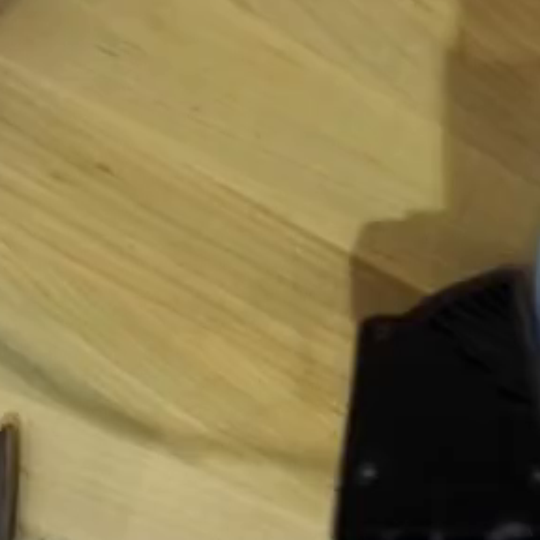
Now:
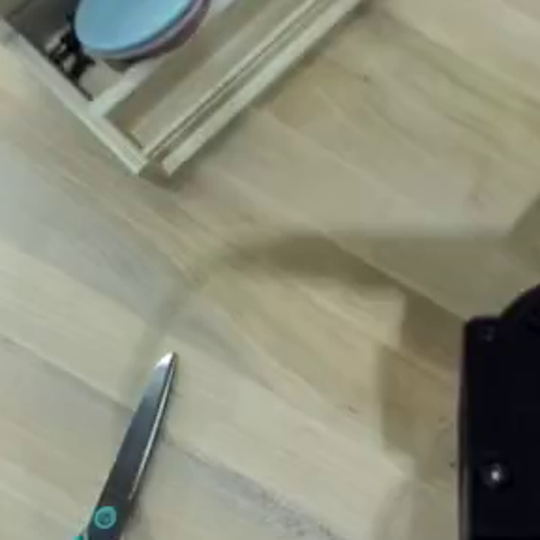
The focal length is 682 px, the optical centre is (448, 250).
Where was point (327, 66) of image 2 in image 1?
out of view
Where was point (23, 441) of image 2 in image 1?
out of view
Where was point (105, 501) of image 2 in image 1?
out of view
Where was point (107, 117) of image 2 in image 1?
out of view
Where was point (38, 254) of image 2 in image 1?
out of view
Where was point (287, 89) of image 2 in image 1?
out of view
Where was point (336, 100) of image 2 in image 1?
out of view
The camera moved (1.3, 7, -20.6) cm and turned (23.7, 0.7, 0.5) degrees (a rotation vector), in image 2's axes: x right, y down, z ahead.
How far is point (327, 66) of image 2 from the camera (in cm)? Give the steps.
Same point in image 1: out of view, so can't triangulate
Estimated depth ≈ 40.5 cm
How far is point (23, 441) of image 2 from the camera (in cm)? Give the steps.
Same point in image 1: out of view, so can't triangulate
Estimated depth ≈ 37.2 cm
